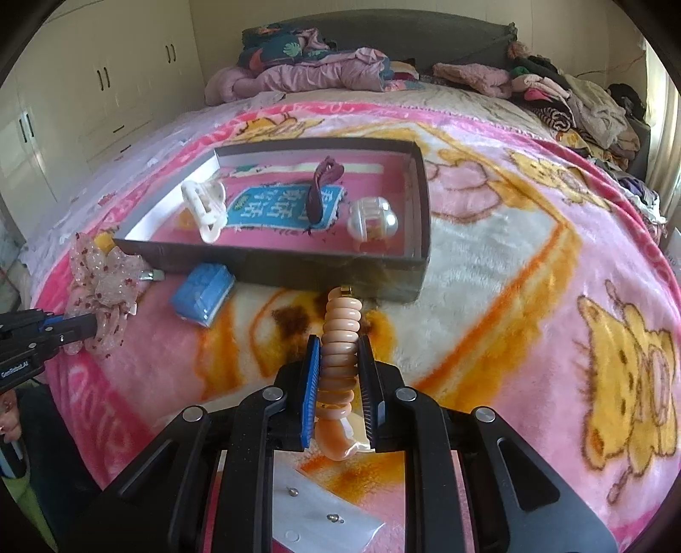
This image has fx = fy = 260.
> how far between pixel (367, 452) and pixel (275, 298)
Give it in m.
0.119 m.
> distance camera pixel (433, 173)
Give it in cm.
30.6 cm.
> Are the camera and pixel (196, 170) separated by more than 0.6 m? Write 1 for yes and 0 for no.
0
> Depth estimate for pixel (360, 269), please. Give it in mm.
158 mm.
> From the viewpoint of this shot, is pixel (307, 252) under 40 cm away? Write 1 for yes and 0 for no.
1
